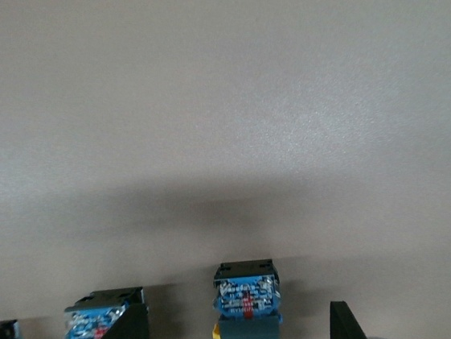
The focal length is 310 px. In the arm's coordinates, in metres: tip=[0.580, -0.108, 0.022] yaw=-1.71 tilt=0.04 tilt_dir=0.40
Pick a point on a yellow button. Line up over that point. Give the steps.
Yellow button: pixel (216, 332)
Spot straight below the gripper: (239, 300)
Error right in the image ≈ -0.014 m
Error up in the image ≈ -0.021 m
Image right, in the arm's axes = (cos(yaw), sin(yaw)) = (cos(-1.71), sin(-1.71)) = (-0.139, -0.990)
Image up, in the arm's axes = (-sin(yaw), cos(yaw)) = (0.990, -0.139)
Move = error right · image right + error up · image up = -0.014 · (-0.139, -0.990) + (-0.021) · (0.990, -0.139) = (-0.019, 0.017) m
Target = tip + move = (0.580, -0.108) + (-0.019, 0.017) = (0.561, -0.091) m
Length of the move = √((-0.019)² + 0.017²) = 0.025 m
Lined up before the move (within 0.02 m)? 0.025 ≥ 0.02, so no
